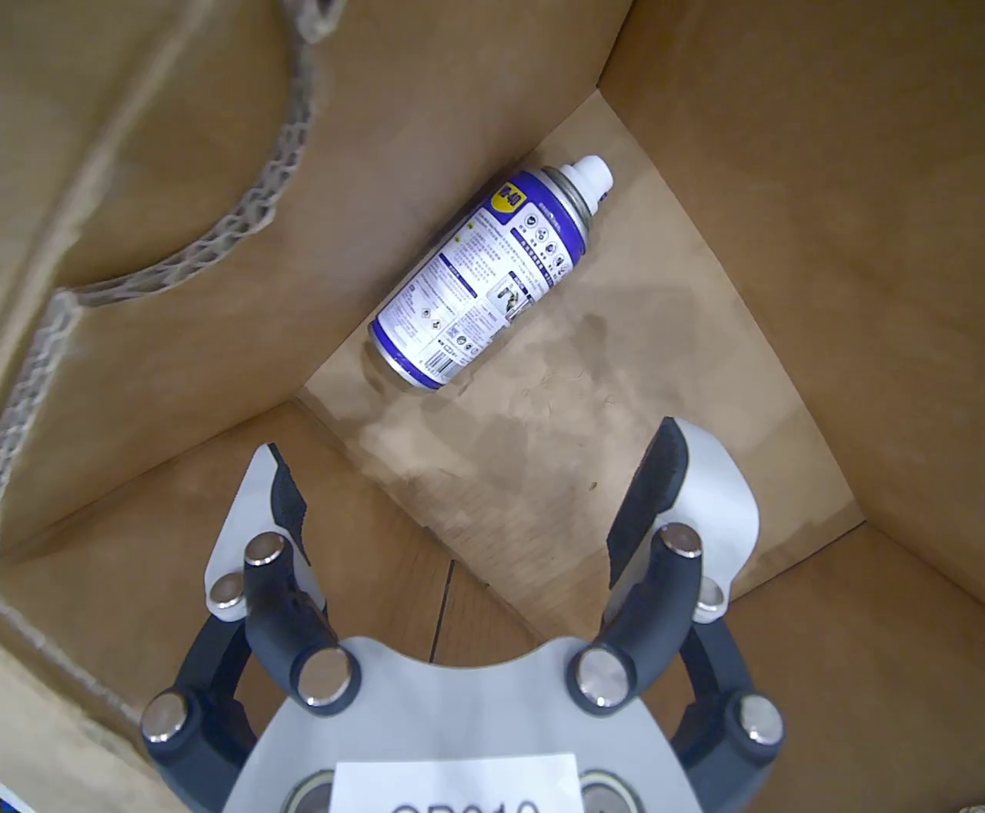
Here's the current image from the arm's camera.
A grasp on the blue-and-white spray can requires a jaw opening of about 0.05 metres.
At its longest, the blue-and-white spray can measures roughly 0.13 metres.
